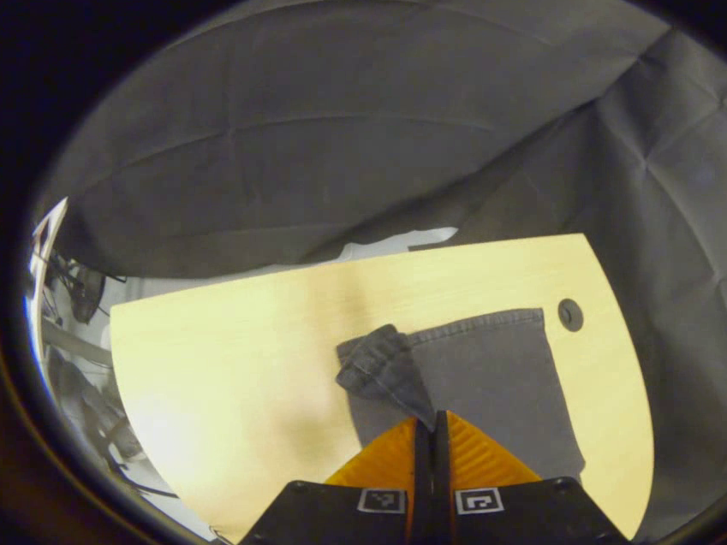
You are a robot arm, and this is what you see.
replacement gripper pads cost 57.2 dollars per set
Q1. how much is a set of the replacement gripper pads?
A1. 57.2 dollars

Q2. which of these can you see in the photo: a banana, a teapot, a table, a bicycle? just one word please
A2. table

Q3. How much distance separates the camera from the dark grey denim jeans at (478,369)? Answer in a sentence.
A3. Seen from the camera, the dark grey denim jeans at (478,369) lie at a depth of 9.7 inches.

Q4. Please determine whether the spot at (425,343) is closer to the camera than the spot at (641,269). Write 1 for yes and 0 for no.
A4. 1

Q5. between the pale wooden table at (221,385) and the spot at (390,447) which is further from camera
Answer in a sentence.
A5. Of the pale wooden table at (221,385) and the spot at (390,447), the one farther from the camera is the pale wooden table at (221,385).

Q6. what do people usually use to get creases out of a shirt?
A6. an iron

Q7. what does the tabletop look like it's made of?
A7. it looks like it's made of light-coloured wood.

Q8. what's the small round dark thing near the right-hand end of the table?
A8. it looks like a round cable hole cover set into the tabletop.

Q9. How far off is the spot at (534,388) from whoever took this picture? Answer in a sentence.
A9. In camera coordinates, the spot at (534,388) has a depth of 9.1 inches.

